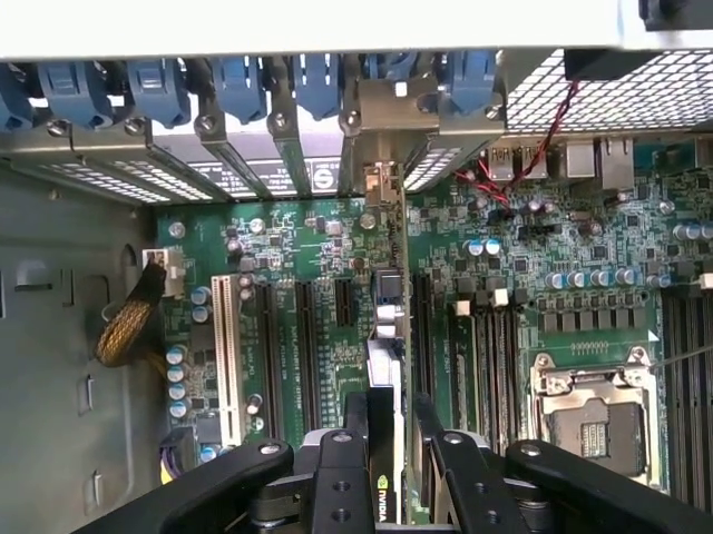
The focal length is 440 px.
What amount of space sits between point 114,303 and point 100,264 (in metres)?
0.019

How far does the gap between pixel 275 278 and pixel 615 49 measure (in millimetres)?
176

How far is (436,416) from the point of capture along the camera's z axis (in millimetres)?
134

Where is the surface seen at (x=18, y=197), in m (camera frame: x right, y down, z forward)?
(-0.106, -0.023, 0.136)

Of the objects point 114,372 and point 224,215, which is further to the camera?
point 224,215

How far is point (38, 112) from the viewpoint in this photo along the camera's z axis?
4.63 inches

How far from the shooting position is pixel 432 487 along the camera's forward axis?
4.25 inches

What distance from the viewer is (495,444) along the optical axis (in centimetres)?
23.8

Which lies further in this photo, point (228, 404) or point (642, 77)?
point (228, 404)

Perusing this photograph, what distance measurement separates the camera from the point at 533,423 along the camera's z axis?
0.239m

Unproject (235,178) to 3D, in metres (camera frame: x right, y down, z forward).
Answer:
(-0.048, -0.037, 0.175)

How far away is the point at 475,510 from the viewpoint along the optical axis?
0.077m

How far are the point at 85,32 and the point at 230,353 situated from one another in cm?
16.1

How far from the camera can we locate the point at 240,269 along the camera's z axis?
0.227 meters

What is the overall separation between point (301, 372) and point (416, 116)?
150mm

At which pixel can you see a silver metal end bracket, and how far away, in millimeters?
(384, 117), 124 millimeters

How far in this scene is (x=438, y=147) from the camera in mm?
140

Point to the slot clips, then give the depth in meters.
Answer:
(240,83), 0.108 meters

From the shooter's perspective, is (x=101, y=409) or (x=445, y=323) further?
(x=445, y=323)

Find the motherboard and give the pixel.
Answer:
(501, 289)
